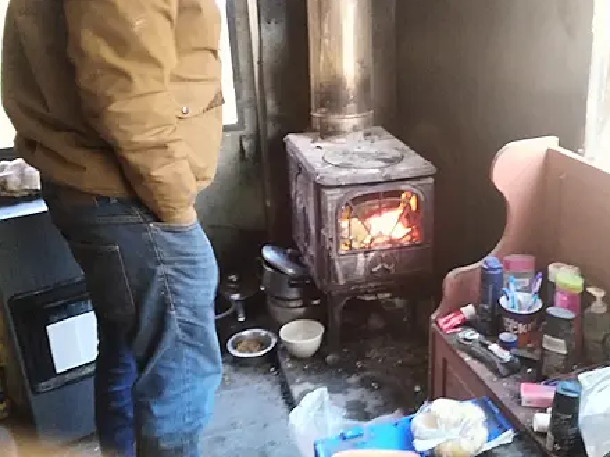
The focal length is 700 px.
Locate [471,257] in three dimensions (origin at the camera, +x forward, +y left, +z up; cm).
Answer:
(231, -55, -10)

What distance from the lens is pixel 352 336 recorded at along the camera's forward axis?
239cm

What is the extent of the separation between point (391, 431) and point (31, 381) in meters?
1.02

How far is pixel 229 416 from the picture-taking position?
6.79ft

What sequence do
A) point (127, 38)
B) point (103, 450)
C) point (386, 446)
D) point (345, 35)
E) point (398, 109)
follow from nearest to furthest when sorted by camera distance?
1. point (127, 38)
2. point (386, 446)
3. point (103, 450)
4. point (345, 35)
5. point (398, 109)

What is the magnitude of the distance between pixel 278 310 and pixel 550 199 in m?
1.04

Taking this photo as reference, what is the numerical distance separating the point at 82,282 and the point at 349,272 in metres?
0.76

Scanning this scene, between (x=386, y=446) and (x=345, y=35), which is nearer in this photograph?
(x=386, y=446)

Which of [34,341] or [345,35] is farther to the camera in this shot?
[345,35]

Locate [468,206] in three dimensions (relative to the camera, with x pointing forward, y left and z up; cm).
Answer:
(230, -54, 7)

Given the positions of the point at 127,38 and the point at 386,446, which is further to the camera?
the point at 386,446

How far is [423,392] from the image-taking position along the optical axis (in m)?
2.06

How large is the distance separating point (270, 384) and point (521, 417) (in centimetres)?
102

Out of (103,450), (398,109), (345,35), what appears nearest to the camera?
(103,450)

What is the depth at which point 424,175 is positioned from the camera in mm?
2032

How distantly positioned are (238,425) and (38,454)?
21.3 inches

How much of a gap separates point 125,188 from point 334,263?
3.04 ft

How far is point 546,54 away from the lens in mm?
1772

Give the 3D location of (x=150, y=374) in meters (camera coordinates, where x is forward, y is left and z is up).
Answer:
(1.37, 0.30, -0.28)

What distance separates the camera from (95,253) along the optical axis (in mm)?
1310

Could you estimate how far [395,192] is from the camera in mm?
2066

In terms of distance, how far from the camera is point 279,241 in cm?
277

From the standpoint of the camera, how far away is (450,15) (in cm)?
223
